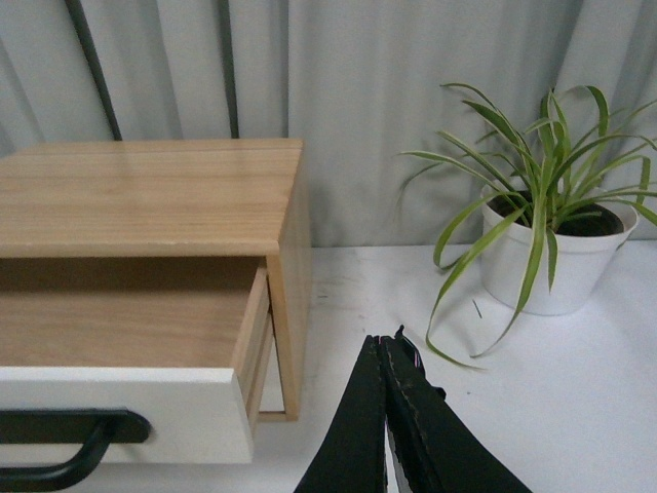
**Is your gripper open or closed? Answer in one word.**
Closed

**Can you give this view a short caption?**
Wooden drawer unit beside a leafy plant

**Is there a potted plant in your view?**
Yes, there is a potted plant with long, thin leaves on the right.

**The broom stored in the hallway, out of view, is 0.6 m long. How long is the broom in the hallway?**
0.6 m

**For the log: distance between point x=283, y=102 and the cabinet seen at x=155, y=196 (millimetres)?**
250 mm.

